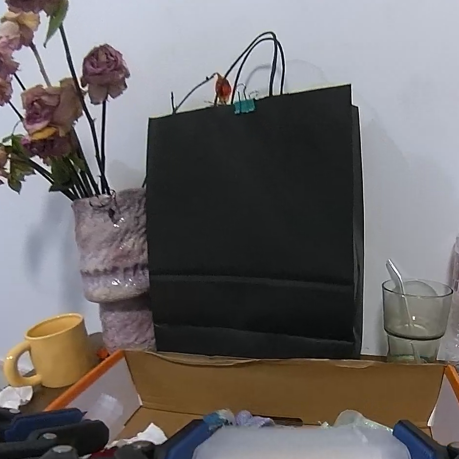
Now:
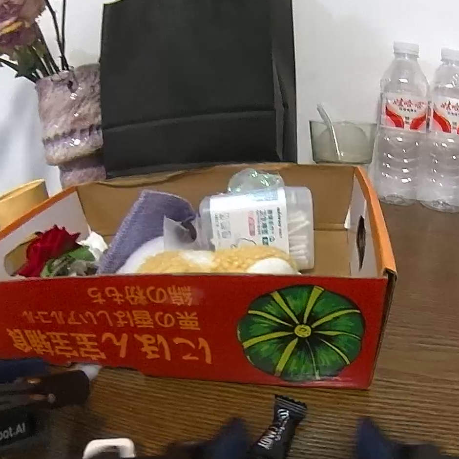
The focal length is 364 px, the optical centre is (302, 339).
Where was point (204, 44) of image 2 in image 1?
[271, 192]
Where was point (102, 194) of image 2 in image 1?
[155, 366]
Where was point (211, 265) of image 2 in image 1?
out of view
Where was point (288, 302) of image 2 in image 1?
out of view
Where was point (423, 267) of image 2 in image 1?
out of view
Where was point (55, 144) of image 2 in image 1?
[95, 280]
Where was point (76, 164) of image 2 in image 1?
[119, 305]
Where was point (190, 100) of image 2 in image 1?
[254, 259]
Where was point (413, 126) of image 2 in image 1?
out of view
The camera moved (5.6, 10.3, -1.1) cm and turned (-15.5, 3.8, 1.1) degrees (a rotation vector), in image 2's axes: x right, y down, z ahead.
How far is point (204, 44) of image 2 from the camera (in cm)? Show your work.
Same point in image 1: (271, 192)
Lens distortion: too large to triangulate
Depth ≈ 30.3 cm
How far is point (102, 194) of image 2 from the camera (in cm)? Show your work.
Same point in image 1: (155, 366)
Lens distortion: too large to triangulate
Depth ≈ 34.5 cm
